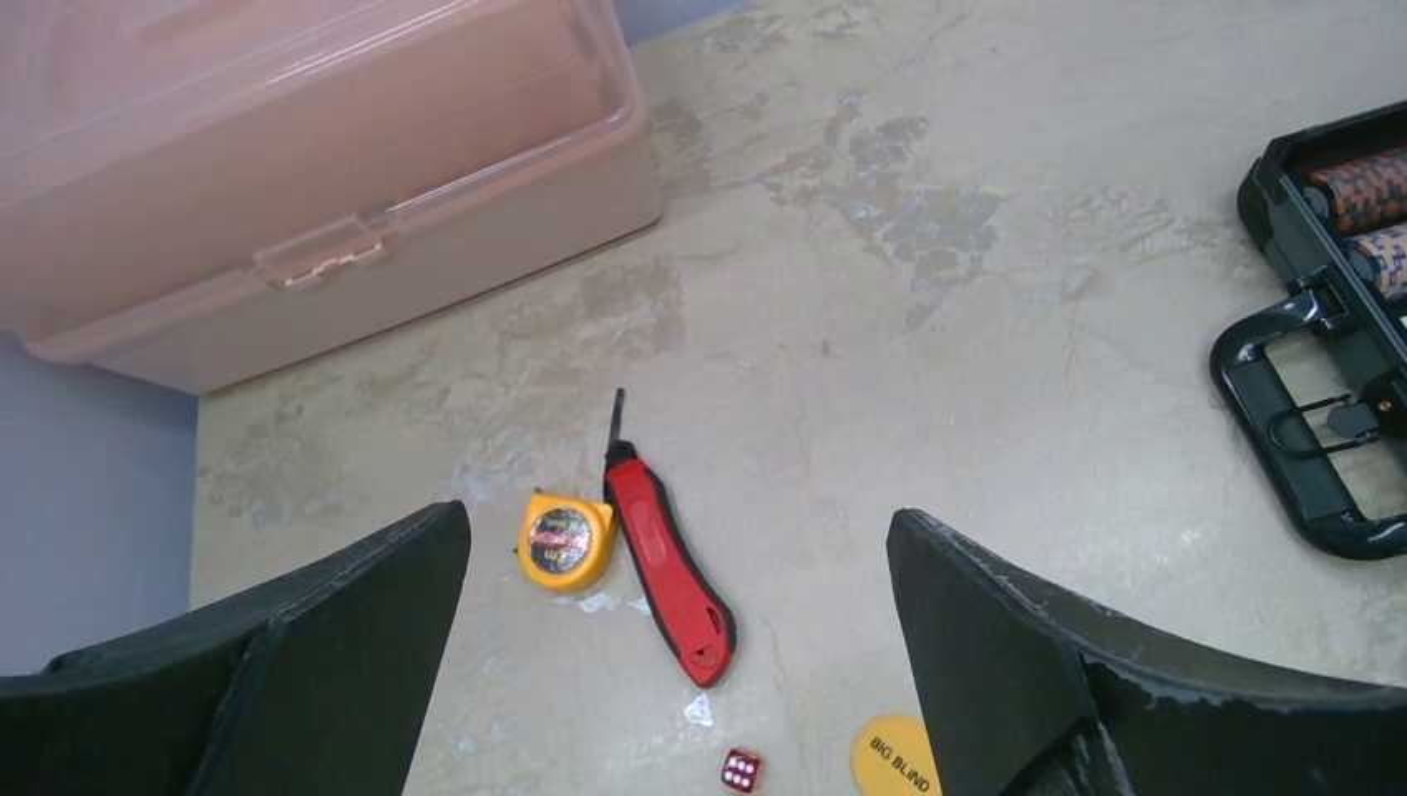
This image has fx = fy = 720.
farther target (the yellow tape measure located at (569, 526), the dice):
the yellow tape measure
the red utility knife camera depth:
40 cm
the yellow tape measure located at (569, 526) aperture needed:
6 cm
